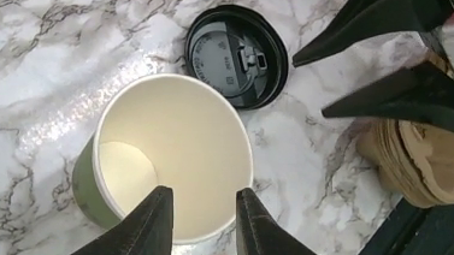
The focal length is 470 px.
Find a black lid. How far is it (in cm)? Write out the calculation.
Position in the image: (235, 52)
Edges: (194, 23), (283, 87)
Span in the image = sqrt((283 - 194)**2 + (87 - 23)**2) = 110 px
Real span ~ 9.2 cm
Distance = focal length * real span / span in the image = 470 * 9.2 / 110 = 39.3 cm
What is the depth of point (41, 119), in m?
0.318
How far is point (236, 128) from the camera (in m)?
0.265
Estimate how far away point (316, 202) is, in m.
0.421
